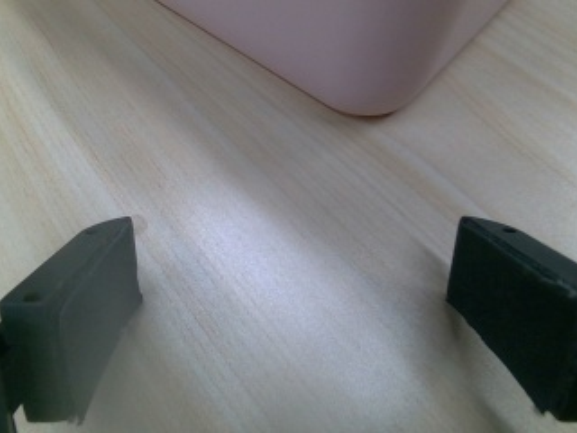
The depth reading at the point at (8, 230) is 10.9 centimetres.
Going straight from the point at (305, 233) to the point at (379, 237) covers 2.2 centimetres.
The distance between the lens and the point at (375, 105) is 13.4 centimetres.
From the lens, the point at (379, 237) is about 11.9 centimetres away.
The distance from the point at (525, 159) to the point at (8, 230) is 16.4 centimetres.
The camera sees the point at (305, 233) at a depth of 11.8 centimetres.
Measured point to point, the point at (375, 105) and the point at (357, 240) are 4.8 centimetres apart.
